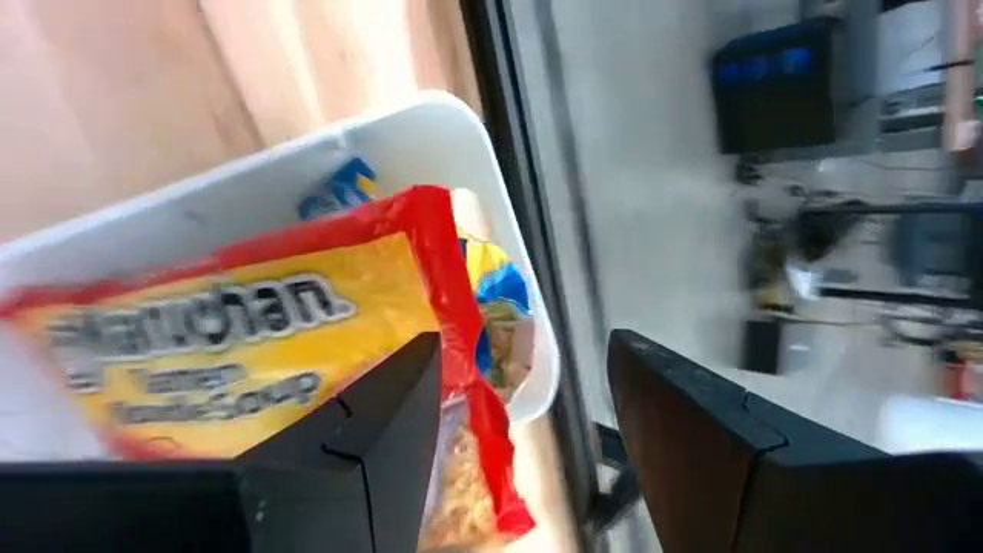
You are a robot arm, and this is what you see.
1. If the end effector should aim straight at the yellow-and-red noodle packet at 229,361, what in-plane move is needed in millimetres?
Left 77 millimetres / down 10 millimetres.
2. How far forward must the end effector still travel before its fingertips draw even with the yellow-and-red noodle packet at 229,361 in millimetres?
~15 millimetres.
